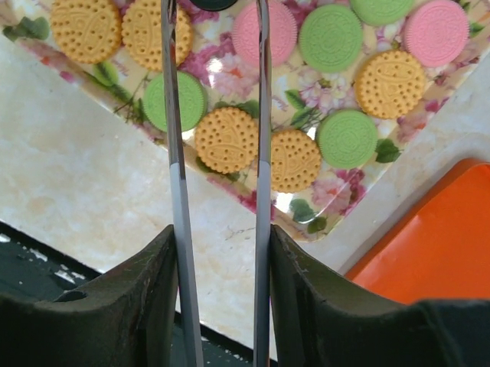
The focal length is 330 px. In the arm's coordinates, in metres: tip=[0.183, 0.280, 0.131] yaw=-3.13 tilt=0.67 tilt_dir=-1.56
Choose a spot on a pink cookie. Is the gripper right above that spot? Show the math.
Pink cookie: at (436, 32)
Where the gripper would land: (228, 185)
Error right in the image ≈ 0.144 m
Error up in the image ≈ 0.109 m
Image right, in the arm's axes = (cos(yaw), sin(yaw)) = (cos(-3.13), sin(-3.13)) = (-1.000, -0.012)
Image up, in the arm's axes = (-sin(yaw), cos(yaw)) = (0.012, -1.000)
Move = error right × image right + error up × image up = 0.144 × (-1.000, -0.012) + 0.109 × (0.012, -1.000) = (-0.143, -0.111) m
Target = tip + move = (0.183, 0.280) + (-0.143, -0.111) = (0.040, 0.169) m
Distance to move = √((-0.143)² + (-0.111)²) = 0.181 m
Lined up (within 0.02 m)? 0.181 ≥ 0.02, so no
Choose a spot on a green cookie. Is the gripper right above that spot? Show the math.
Green cookie: at (347, 135)
Where the gripper would land: (228, 185)
Error right in the image ≈ 0.088 m
Error up in the image ≈ 0.038 m
Image right, in the arm's axes = (cos(yaw), sin(yaw)) = (cos(-3.13), sin(-3.13)) = (-1.000, -0.012)
Image up, in the arm's axes = (-sin(yaw), cos(yaw)) = (0.012, -1.000)
Move = error right × image right + error up × image up = 0.088 × (-1.000, -0.012) + 0.038 × (0.012, -1.000) = (-0.088, -0.039) m
Target = tip + move = (0.183, 0.280) + (-0.088, -0.039) = (0.095, 0.241) m
Distance to move = √((-0.088)² + (-0.039)²) = 0.096 m
Lined up (within 0.02 m)? 0.096 ≥ 0.02, so no
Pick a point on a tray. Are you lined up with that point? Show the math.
Tray: at (311, 93)
Where the gripper would land: (228, 185)
Error right in the image ≈ 0.061 m
Error up in the image ≈ 0.067 m
Image right, in the arm's axes = (cos(yaw), sin(yaw)) = (cos(-3.13), sin(-3.13)) = (-1.000, -0.012)
Image up, in the arm's axes = (-sin(yaw), cos(yaw)) = (0.012, -1.000)
Move = error right × image right + error up × image up = 0.061 × (-1.000, -0.012) + 0.067 × (0.012, -1.000) = (-0.060, -0.068) m
Target = tip + move = (0.183, 0.280) + (-0.060, -0.068) = (0.123, 0.212) m
Distance to move = √((-0.060)² + (-0.068)²) = 0.091 m
Lined up (within 0.02 m)? 0.091 ≥ 0.02, so no
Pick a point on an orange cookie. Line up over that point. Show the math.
Orange cookie: at (86, 26)
Where the gripper would land: (228, 185)
Error right in the image ≈ -0.096 m
Error up in the image ≈ 0.110 m
Image right, in the arm's axes = (cos(yaw), sin(yaw)) = (cos(-3.13), sin(-3.13)) = (-1.000, -0.012)
Image up, in the arm's axes = (-sin(yaw), cos(yaw)) = (0.012, -1.000)
Move = error right × image right + error up × image up = -0.096 × (-1.000, -0.012) + 0.110 × (0.012, -1.000) = (0.097, -0.109) m
Target = tip + move = (0.183, 0.280) + (0.097, -0.109) = (0.280, 0.171) m
Distance to move = √(0.097² + (-0.109)²) = 0.146 m
Lined up before moving (within 0.02 m)? 0.146 ≥ 0.02, so no
